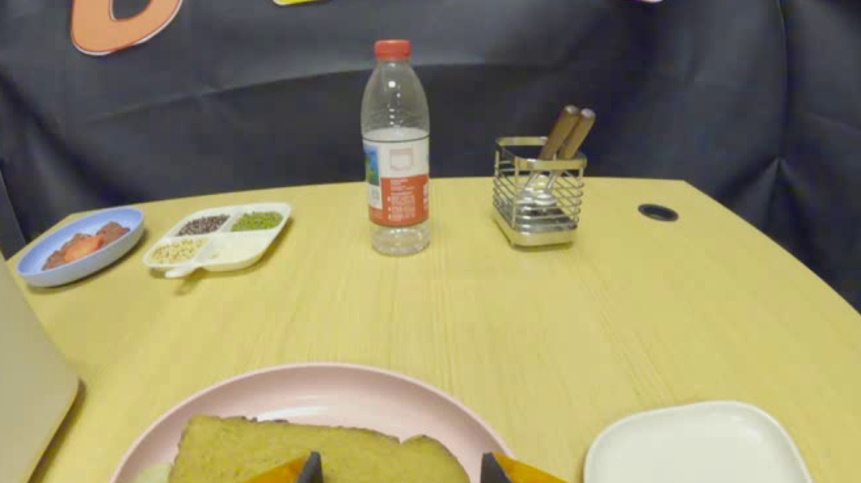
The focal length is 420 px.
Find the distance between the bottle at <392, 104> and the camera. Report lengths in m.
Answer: It's about 0.344 m away.
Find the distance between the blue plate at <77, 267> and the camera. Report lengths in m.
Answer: It's about 0.382 m away.
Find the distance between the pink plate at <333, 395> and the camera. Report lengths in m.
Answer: It's about 0.239 m away.
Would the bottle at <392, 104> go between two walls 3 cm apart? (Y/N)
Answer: N.
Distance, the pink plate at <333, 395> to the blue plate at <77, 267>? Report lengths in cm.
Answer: Straight line: 39.1 cm.
